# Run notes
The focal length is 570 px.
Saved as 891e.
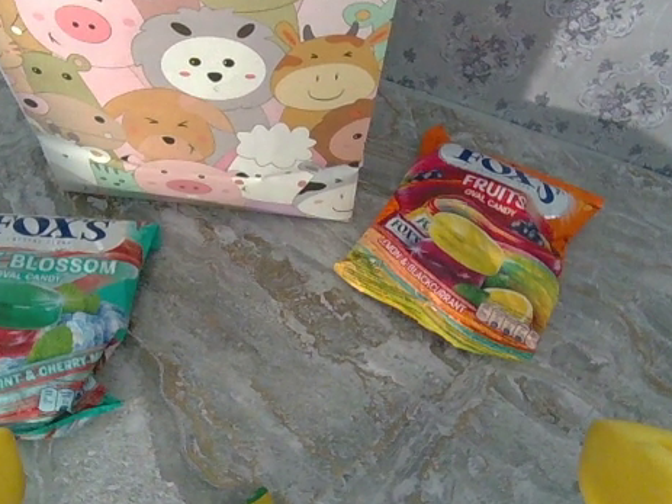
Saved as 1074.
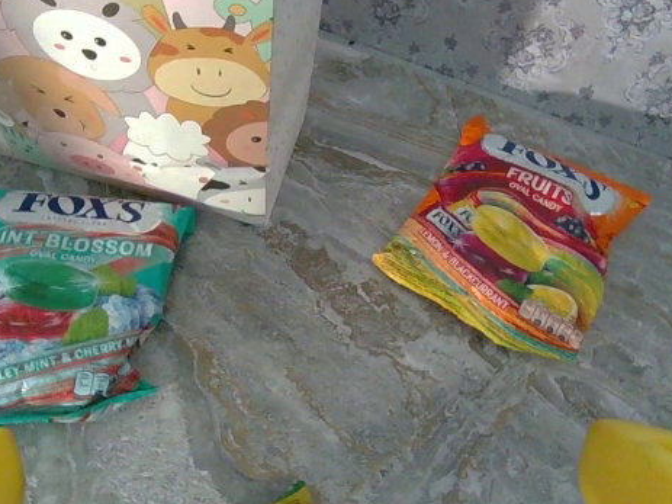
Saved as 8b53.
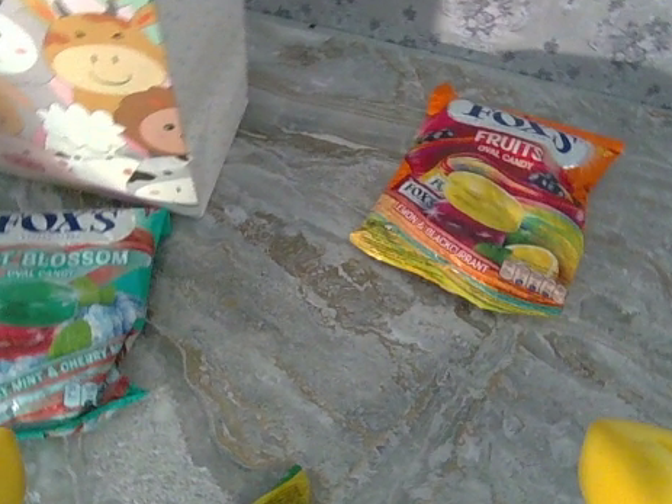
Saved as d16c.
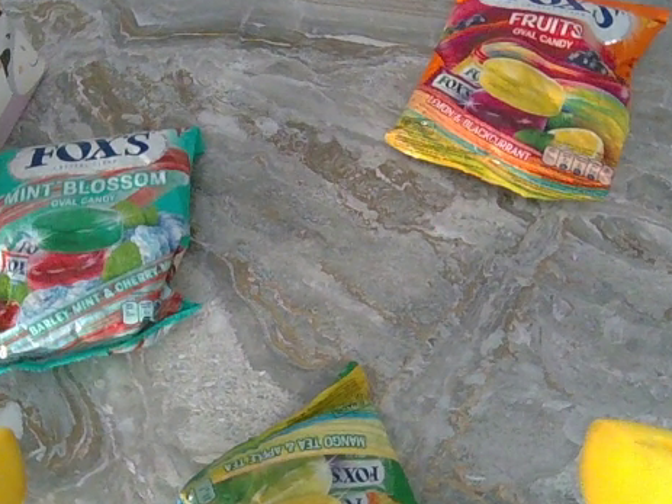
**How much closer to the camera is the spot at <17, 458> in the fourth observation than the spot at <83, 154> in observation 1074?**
25.5 centimeters

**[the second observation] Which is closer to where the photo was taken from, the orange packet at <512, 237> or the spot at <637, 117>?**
the orange packet at <512, 237>

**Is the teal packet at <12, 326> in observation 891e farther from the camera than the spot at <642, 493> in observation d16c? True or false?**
true

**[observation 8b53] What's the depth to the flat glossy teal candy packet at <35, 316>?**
29.6 centimeters

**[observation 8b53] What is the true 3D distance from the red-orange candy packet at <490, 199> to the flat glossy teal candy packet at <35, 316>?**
27.3 centimeters

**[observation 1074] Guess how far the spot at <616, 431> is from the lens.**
9.0 centimeters

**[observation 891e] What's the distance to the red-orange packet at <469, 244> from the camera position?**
36.7 centimeters

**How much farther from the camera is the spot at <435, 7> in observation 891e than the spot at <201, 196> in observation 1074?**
8.9 centimeters

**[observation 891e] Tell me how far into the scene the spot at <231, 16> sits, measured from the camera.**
25.0 centimeters

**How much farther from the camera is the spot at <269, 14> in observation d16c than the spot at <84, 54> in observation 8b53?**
14.6 centimeters

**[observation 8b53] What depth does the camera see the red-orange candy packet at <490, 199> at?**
35.7 centimeters

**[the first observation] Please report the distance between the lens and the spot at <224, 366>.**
33.9 centimeters

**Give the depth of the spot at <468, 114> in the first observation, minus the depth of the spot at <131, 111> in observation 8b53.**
18.4 centimeters

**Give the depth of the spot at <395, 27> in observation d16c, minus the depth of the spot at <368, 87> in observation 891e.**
10.5 centimeters

